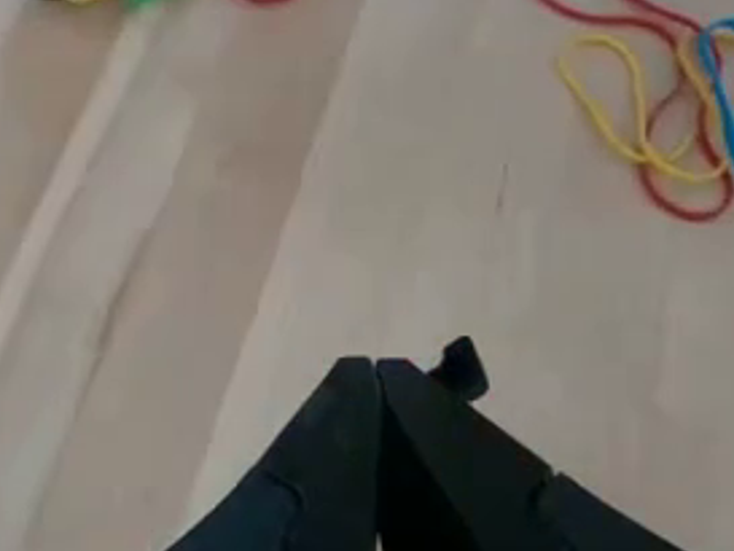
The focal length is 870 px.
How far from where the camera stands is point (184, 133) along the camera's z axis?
337mm

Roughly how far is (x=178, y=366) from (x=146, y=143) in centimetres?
9.3

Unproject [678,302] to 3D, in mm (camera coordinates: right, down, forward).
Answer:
(108, 9, 321)

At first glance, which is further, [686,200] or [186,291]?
[686,200]

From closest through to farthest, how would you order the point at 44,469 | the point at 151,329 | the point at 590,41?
the point at 44,469 < the point at 151,329 < the point at 590,41

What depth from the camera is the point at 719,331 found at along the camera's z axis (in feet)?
1.040

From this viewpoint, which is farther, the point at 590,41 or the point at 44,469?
the point at 590,41

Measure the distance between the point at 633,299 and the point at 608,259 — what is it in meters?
0.017

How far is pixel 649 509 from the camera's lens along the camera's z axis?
29.3 cm

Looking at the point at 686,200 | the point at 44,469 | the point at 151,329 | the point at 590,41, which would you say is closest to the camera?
the point at 44,469

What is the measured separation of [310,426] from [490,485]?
2.0 cm

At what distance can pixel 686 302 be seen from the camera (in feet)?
1.052

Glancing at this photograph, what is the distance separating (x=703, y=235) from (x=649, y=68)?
7.3 centimetres

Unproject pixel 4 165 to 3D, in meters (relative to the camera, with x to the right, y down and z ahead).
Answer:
(-0.143, -0.043, 0.327)

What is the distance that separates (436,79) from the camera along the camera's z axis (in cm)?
35.1

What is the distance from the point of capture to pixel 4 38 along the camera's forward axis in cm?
34.9

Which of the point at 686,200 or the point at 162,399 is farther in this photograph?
the point at 686,200

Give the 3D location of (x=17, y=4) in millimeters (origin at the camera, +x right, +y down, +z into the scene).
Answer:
(-151, -117, 356)

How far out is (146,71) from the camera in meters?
0.347

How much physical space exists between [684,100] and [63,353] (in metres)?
0.255

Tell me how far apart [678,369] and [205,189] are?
18.0 cm

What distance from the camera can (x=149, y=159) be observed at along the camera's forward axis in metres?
0.332

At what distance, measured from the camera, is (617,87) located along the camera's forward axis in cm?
35.4
